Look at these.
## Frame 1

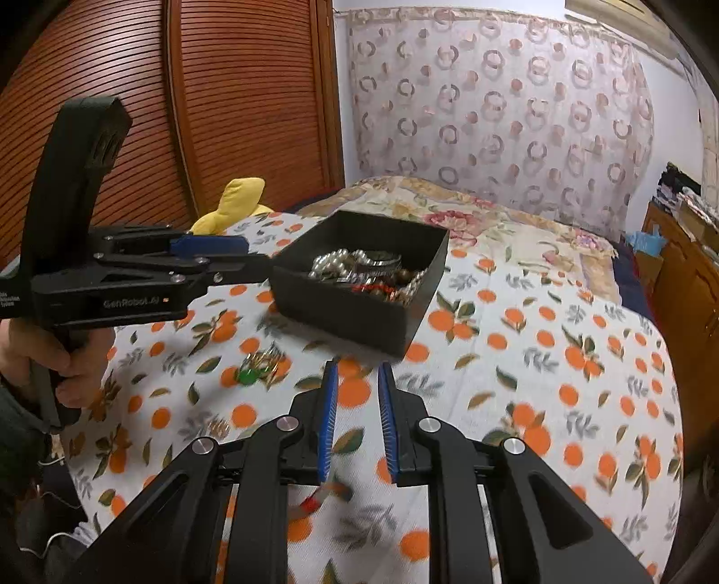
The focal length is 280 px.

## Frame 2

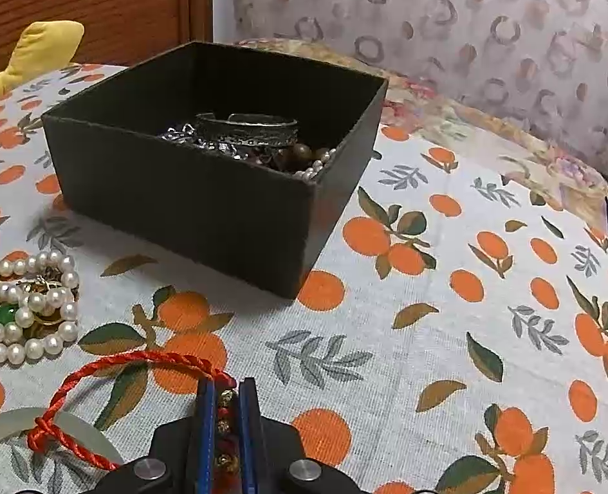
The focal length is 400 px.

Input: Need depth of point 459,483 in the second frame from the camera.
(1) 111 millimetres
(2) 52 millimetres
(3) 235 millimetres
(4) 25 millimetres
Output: 1
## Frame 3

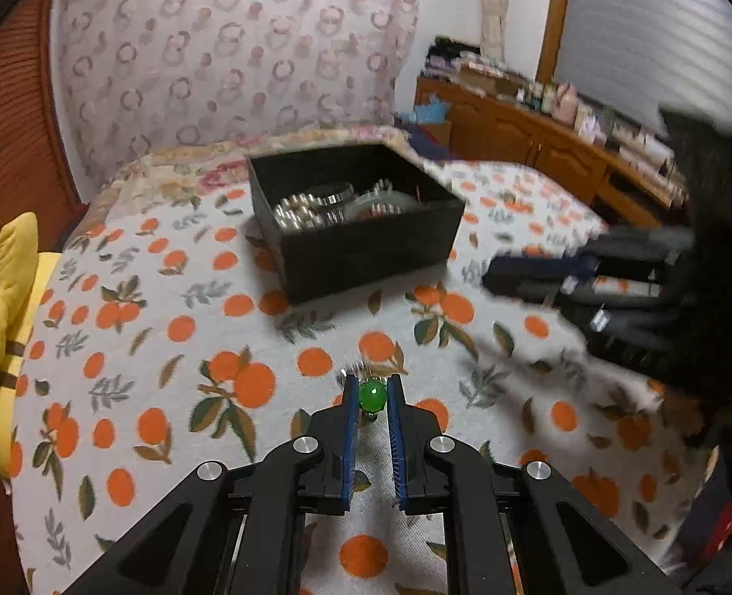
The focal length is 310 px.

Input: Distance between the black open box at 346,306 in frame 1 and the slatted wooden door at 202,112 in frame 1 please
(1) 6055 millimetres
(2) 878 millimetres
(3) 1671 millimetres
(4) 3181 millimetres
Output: 2
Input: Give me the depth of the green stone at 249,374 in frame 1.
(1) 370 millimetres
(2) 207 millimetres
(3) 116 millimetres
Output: 2
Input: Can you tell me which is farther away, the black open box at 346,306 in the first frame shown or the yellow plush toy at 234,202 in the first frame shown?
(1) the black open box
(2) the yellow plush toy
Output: 2
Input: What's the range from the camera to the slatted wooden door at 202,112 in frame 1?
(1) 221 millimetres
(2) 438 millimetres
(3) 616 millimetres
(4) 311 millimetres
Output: 3
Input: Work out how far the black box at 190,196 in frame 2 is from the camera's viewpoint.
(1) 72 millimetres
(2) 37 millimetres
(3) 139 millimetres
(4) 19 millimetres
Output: 3
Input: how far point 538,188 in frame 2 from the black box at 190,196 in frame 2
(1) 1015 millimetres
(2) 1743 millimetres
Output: 1
